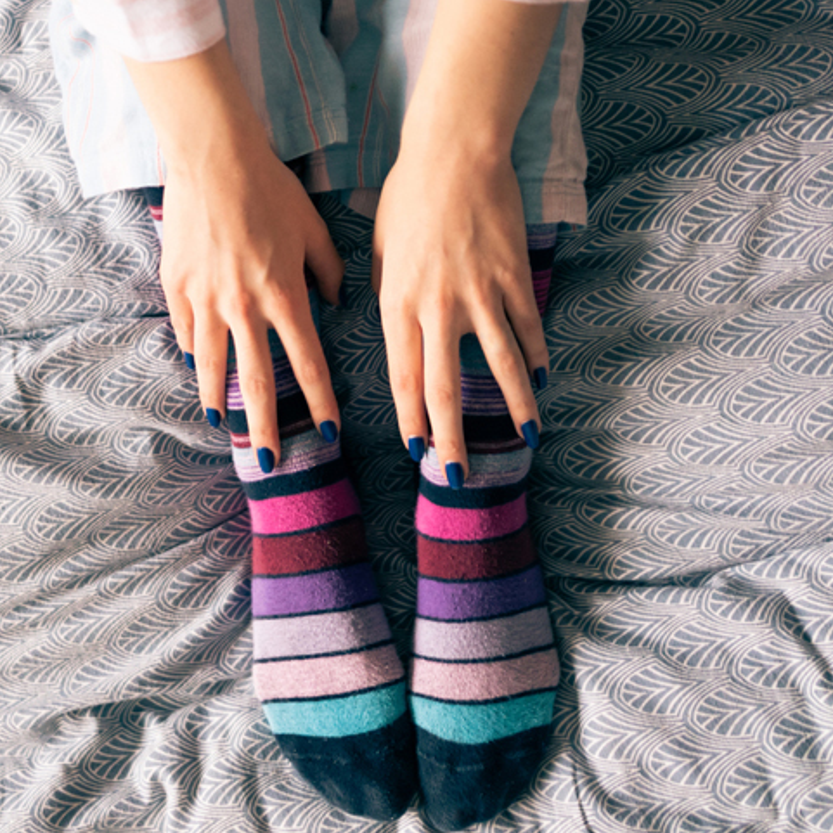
How far is the striped sock at <319, 615> from where the picture was taken? In cm, please. Reply in plain English. -> The striped sock at <319, 615> has a depth from the camera of 62.2 cm.
